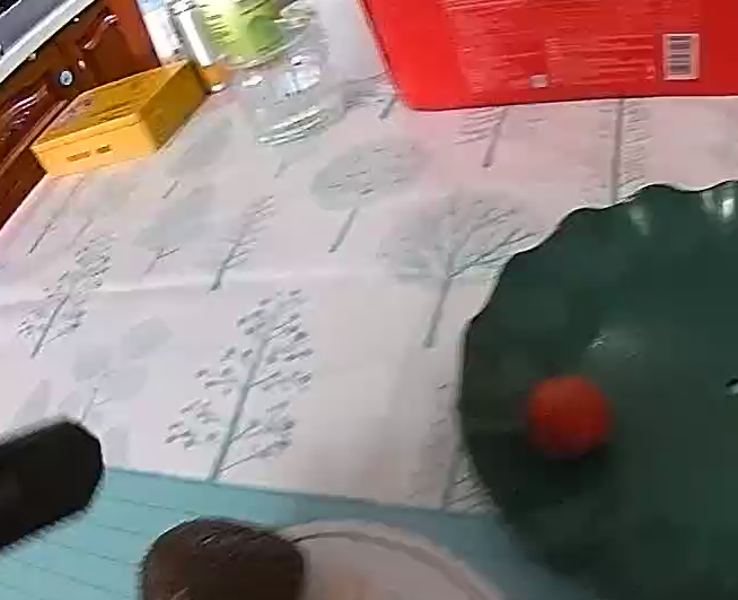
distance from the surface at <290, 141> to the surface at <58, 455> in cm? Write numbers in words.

forty-seven centimetres

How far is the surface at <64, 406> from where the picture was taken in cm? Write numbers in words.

forty-three centimetres

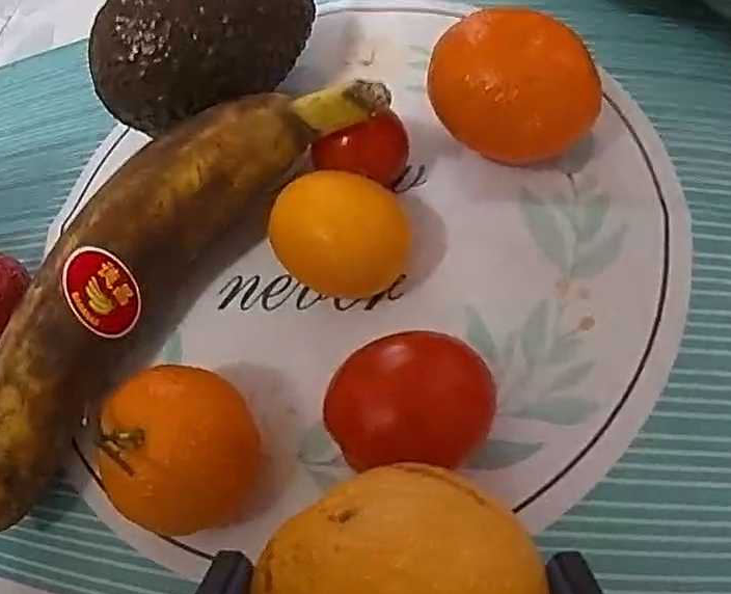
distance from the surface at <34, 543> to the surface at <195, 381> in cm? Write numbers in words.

eight centimetres

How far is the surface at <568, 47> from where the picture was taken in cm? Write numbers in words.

fifteen centimetres

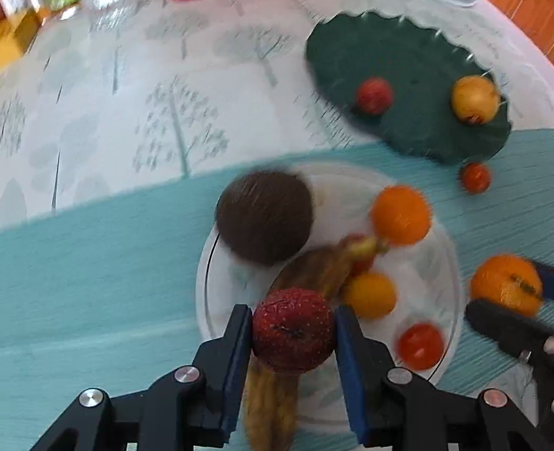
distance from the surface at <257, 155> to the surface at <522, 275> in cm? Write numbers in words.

twenty-one centimetres

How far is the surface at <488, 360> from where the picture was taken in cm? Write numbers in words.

twenty centimetres

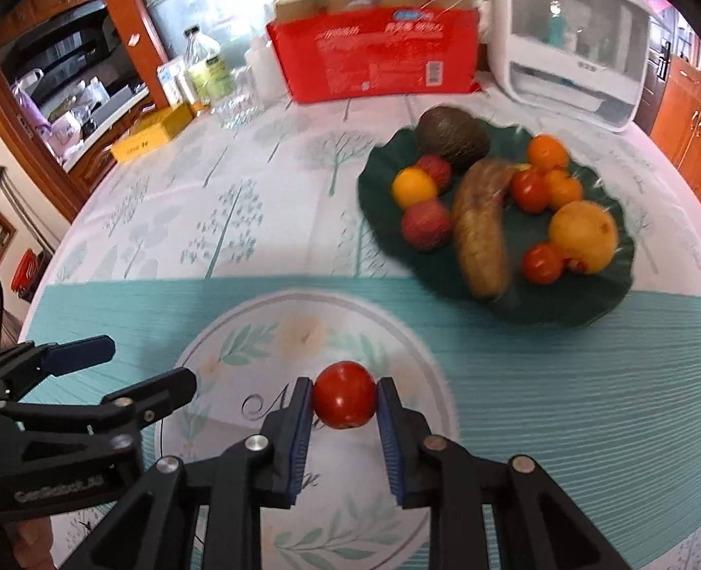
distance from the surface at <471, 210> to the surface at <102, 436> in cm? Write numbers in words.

twenty-two centimetres

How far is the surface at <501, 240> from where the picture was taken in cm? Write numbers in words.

sixteen centimetres

